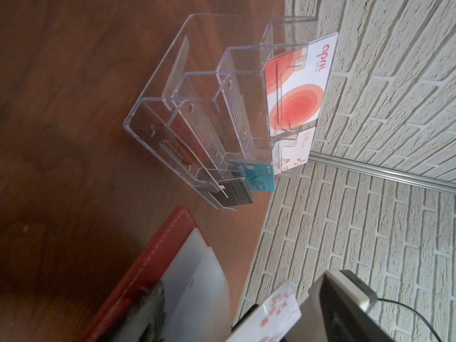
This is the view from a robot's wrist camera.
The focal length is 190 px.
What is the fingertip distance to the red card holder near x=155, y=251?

about 45 millimetres

